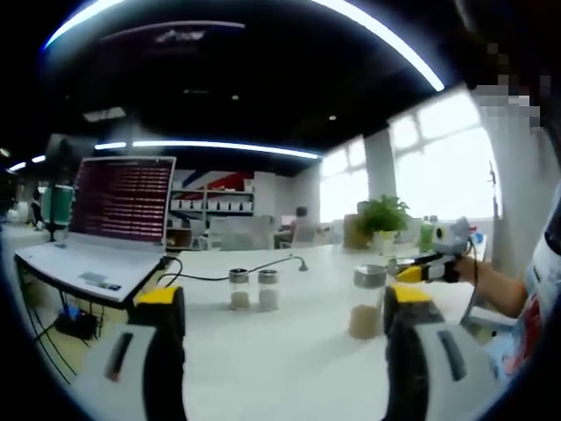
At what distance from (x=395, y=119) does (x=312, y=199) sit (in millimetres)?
3115

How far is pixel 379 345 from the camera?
20.1cm

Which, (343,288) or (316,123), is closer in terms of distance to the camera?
(343,288)

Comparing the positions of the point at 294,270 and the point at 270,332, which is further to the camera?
the point at 294,270

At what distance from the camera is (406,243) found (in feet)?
4.089

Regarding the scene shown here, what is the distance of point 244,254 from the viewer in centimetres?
106.5

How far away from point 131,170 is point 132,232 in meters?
0.167

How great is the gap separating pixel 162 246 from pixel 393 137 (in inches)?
129.91

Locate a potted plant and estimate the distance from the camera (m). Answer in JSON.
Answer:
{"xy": [382, 219], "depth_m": 1.016}

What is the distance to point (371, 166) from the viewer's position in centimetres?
305.0

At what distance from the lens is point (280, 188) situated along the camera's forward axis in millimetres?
5838

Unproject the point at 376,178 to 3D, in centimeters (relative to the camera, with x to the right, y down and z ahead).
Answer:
(160.4, -52.2, 293.7)

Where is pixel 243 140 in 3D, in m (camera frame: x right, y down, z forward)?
(-0.964, -1.516, 3.866)

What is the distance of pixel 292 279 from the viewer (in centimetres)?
60.4

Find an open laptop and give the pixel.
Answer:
[110, 228]

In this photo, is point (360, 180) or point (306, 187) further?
point (306, 187)

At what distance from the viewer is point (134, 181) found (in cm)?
34.5

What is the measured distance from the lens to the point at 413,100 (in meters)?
1.950

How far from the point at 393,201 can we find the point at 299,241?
80.66 inches
